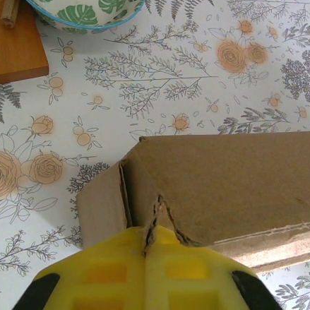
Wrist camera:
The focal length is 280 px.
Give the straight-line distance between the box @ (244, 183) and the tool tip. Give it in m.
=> Around 0.041 m.
